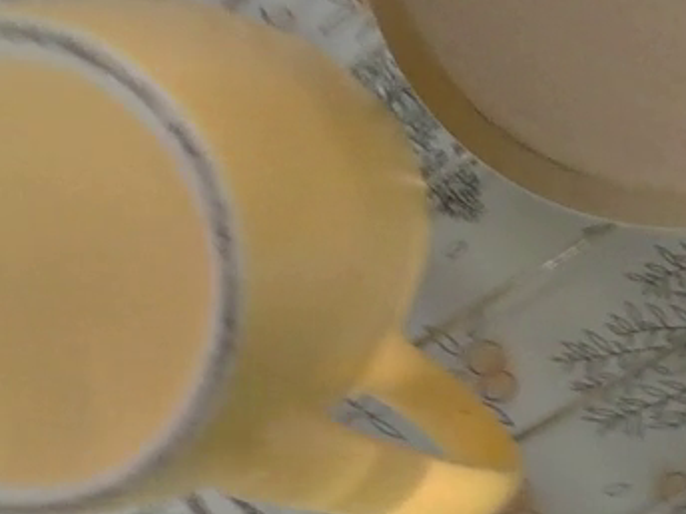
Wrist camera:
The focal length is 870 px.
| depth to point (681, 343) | 8.2 inches |
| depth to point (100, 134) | 3.8 inches |
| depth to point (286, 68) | 4.9 inches |
